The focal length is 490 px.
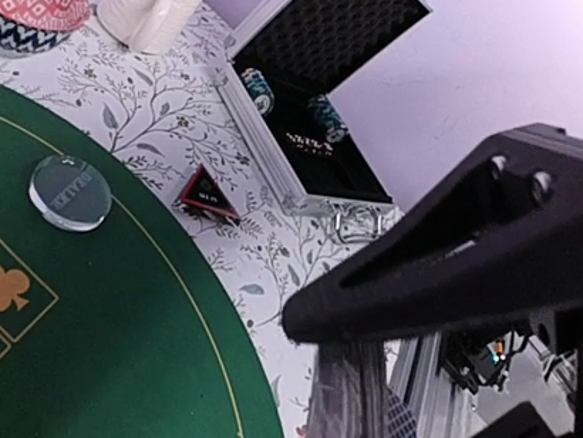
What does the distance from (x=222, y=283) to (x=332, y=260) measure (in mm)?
165

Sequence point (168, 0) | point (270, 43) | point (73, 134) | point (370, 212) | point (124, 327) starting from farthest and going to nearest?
point (370, 212)
point (270, 43)
point (168, 0)
point (73, 134)
point (124, 327)

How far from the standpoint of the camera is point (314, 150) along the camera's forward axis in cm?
60.4

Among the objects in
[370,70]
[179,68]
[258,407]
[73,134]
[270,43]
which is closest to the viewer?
[258,407]

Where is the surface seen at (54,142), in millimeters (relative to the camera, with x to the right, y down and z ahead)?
(-177, -58, 332)

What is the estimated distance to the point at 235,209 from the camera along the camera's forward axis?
0.44 m

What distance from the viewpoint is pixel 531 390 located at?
66.4cm

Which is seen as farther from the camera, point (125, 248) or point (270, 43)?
point (270, 43)

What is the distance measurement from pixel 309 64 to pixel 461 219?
21.80 inches

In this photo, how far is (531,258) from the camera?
85 mm

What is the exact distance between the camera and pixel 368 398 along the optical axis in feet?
0.29

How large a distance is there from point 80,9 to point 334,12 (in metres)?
0.30

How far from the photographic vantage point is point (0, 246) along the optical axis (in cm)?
25.2

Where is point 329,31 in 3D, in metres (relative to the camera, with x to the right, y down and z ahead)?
(0.045, -0.240, 0.589)

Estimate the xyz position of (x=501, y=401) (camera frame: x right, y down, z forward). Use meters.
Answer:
(0.275, 0.240, 0.566)

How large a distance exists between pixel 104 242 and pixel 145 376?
0.10m

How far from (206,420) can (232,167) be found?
0.886 feet

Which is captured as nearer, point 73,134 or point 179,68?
point 73,134

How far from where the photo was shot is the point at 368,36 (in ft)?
2.04

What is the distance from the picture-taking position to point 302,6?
0.53m

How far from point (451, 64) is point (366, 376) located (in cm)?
68.6

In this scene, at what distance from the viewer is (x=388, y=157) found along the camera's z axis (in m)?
0.77

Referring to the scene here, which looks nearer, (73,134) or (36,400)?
(36,400)
